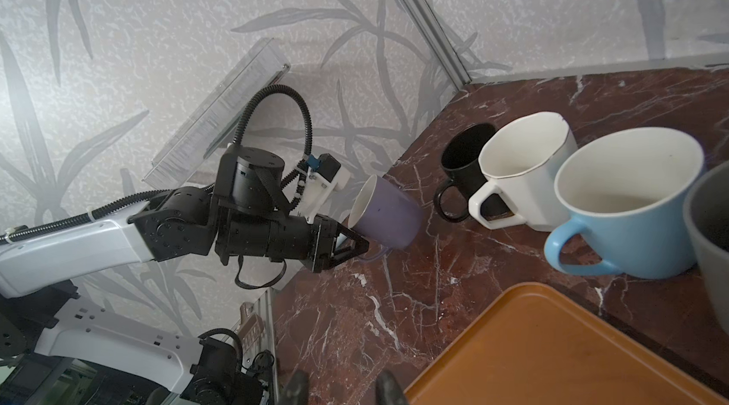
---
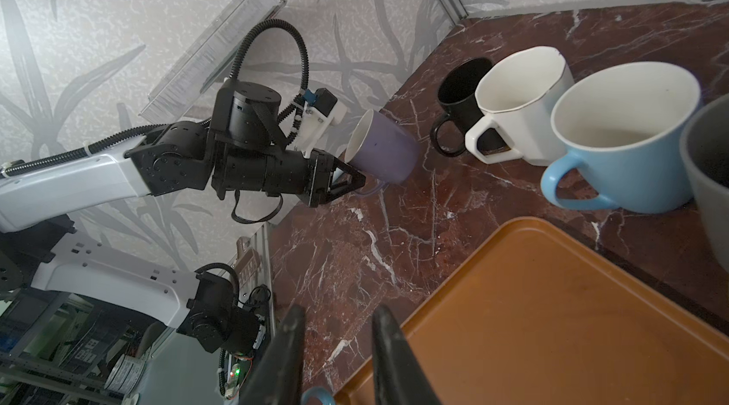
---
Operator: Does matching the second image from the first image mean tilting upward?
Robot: no
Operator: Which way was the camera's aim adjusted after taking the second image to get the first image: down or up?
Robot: up
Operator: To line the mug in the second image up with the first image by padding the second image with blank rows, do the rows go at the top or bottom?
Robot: top
